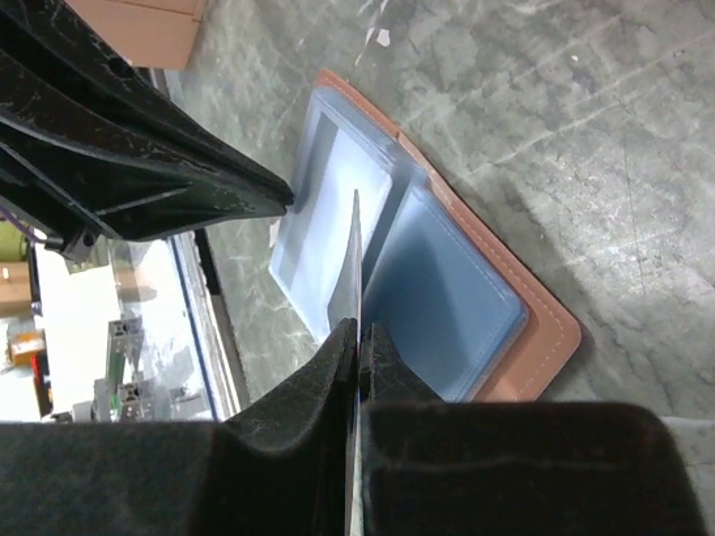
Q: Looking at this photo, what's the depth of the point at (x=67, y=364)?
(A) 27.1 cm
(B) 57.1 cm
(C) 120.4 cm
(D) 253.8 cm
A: (D) 253.8 cm
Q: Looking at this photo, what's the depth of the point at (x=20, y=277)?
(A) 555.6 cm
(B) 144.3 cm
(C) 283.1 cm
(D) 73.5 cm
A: (C) 283.1 cm
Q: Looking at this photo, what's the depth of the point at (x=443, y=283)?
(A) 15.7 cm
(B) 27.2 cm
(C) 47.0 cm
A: (A) 15.7 cm
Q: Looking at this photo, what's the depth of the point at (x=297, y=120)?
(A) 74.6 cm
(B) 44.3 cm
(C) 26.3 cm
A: (C) 26.3 cm
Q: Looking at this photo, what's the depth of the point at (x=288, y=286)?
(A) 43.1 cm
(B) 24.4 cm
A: (B) 24.4 cm
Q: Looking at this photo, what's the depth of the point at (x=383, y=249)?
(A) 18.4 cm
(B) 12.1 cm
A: (A) 18.4 cm
